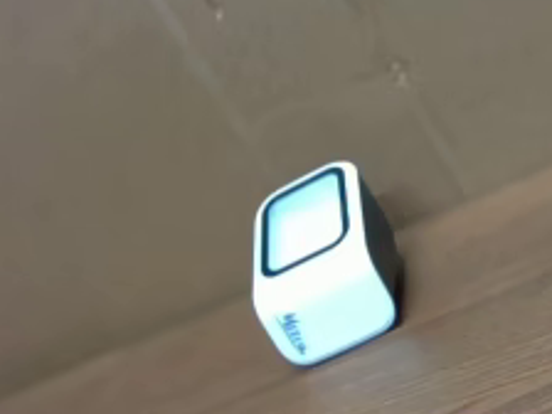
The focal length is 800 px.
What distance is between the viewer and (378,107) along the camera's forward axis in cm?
64.7

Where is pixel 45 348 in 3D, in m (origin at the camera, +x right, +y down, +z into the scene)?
(-0.231, 0.148, 0.900)

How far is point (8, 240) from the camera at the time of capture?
839 mm

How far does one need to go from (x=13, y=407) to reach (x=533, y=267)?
0.597 metres

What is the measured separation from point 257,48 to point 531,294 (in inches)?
12.05

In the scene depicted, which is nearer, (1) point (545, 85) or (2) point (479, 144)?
(1) point (545, 85)

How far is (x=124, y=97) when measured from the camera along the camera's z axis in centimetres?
71.8

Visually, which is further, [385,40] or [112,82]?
[112,82]

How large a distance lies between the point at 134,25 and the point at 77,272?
0.881 ft

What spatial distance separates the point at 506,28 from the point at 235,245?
32.0 centimetres

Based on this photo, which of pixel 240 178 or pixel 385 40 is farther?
pixel 240 178

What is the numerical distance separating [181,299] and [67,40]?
260 mm

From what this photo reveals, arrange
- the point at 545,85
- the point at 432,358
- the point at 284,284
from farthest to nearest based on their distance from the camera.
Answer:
the point at 545,85, the point at 284,284, the point at 432,358

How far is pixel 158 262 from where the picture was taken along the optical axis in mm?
796

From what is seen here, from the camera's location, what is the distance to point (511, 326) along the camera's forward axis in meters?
0.459

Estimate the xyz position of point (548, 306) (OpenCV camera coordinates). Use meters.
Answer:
(0.161, 0.059, 0.453)

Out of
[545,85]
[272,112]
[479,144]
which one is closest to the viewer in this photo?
[545,85]

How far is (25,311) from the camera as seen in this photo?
0.881m

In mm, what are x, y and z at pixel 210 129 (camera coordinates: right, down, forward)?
(-51, -65, 706)

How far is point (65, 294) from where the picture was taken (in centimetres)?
85.3

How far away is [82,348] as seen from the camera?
34.81 inches

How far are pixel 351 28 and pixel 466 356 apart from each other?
0.283 m

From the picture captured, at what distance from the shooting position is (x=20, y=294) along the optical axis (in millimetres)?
871
